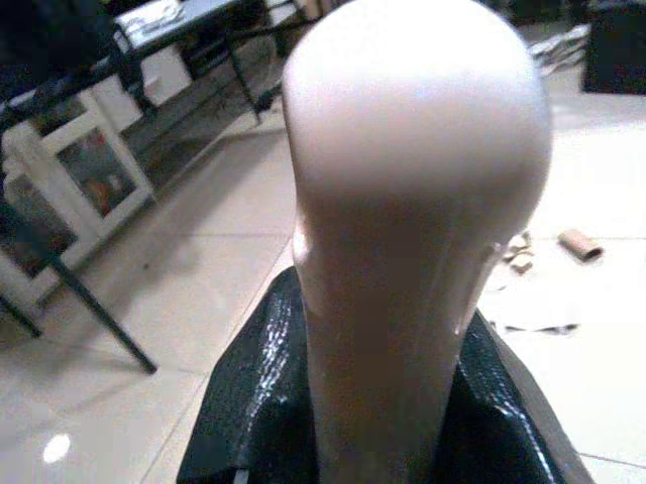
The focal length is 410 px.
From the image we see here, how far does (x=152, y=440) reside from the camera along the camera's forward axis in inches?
34.71

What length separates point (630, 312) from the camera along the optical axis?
79.9 centimetres

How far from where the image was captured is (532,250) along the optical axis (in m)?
0.97

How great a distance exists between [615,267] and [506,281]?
0.22 meters

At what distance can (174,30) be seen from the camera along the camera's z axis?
1.00 m

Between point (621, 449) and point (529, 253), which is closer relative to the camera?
point (621, 449)

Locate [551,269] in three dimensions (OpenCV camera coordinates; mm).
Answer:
(505, 63, 919)

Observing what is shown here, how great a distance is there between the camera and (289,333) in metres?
0.06

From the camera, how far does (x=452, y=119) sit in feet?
0.18

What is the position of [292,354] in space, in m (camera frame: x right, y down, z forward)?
(-0.005, 0.017, 0.060)

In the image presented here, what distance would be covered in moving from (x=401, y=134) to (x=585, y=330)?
91.3cm

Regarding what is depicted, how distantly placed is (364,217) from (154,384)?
1088 mm

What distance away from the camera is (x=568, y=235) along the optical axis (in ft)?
3.10

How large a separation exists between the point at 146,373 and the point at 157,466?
10.21 inches

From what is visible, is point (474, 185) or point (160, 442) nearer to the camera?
point (474, 185)

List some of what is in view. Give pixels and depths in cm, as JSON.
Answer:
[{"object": "beige rounded broom handle", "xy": [414, 202], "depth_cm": 5.8}]

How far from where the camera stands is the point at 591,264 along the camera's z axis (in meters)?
0.90

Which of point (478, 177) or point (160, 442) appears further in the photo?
point (160, 442)
